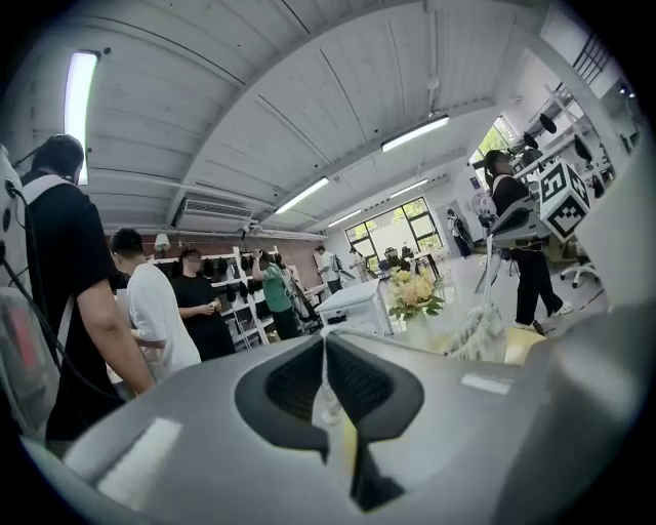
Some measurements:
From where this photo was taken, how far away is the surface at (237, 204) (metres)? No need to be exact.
2.6 meters
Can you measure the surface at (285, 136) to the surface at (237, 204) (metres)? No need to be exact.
1.6 meters
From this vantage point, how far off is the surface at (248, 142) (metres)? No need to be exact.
1.6 meters
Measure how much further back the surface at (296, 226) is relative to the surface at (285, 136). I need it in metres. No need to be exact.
3.5 meters
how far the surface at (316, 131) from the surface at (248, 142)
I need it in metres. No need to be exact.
0.9 meters
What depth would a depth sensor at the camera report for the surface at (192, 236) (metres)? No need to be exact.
2.3 meters
